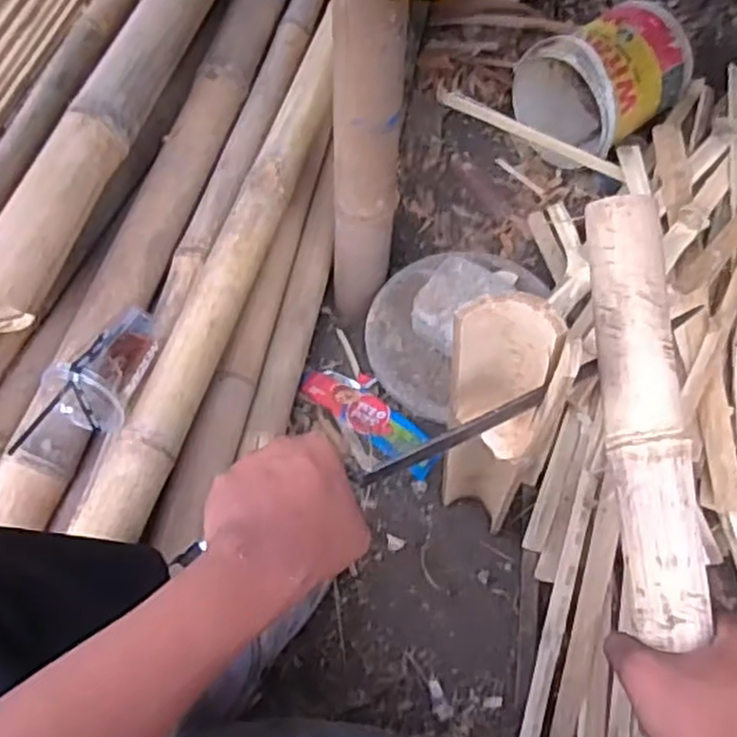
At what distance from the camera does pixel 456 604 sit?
847 mm

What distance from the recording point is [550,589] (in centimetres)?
83.5

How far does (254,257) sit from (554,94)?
554 millimetres

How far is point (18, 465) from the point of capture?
740 mm

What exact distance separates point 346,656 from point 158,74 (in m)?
0.743

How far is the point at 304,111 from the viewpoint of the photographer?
3.044 ft

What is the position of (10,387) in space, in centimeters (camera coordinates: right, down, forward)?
(-42.8, 2.3, 86.7)

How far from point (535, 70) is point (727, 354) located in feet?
1.681

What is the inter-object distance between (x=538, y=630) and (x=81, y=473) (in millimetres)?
535

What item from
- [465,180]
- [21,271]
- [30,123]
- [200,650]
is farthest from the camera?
[465,180]

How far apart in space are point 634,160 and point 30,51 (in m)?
0.836

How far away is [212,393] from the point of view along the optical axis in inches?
33.15

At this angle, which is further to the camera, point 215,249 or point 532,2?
point 532,2

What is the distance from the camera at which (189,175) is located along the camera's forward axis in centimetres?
92.8

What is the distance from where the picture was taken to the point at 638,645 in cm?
43.8

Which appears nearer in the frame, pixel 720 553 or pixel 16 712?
pixel 16 712

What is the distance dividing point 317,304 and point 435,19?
61.7cm

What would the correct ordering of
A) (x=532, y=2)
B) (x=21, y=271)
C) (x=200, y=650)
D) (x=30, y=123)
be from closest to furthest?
(x=200, y=650), (x=21, y=271), (x=30, y=123), (x=532, y=2)

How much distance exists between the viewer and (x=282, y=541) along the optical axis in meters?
0.402

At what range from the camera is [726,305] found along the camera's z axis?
2.782ft

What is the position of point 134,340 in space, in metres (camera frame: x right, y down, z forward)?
(-0.252, -0.031, 0.782)

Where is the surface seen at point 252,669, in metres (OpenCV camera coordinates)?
(-0.119, 0.308, 0.747)

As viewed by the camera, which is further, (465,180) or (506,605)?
(465,180)
